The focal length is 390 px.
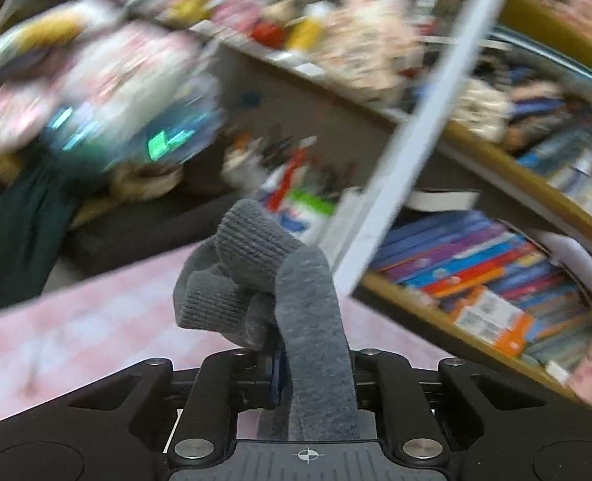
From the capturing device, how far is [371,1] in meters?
0.544

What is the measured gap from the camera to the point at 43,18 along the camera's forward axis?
1.109 feet

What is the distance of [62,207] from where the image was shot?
0.338 meters

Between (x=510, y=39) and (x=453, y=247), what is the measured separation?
38.8cm

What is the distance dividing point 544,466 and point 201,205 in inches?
19.85

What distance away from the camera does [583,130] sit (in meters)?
0.579

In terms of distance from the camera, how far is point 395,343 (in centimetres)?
52.7

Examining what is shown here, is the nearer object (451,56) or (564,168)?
(451,56)

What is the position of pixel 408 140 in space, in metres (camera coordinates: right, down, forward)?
(0.171, -0.153, 0.566)

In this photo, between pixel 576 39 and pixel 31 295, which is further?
pixel 576 39

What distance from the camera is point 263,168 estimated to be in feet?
2.575

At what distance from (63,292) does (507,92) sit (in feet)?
2.291

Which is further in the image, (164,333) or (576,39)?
(576,39)

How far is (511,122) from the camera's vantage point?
1.986 ft

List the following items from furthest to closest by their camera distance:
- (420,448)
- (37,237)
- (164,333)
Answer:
(37,237)
(164,333)
(420,448)

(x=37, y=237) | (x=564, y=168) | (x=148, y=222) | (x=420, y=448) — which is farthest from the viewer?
(x=564, y=168)

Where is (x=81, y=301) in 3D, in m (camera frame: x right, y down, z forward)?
(-0.169, 0.047, 0.270)

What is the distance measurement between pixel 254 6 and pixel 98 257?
558 millimetres

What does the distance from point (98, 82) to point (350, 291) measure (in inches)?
18.66

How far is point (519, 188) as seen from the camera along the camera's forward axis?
644mm

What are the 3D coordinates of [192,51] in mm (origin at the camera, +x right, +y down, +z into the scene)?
(-143, -257, 474)

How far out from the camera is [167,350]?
279 mm

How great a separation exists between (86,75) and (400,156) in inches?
17.88
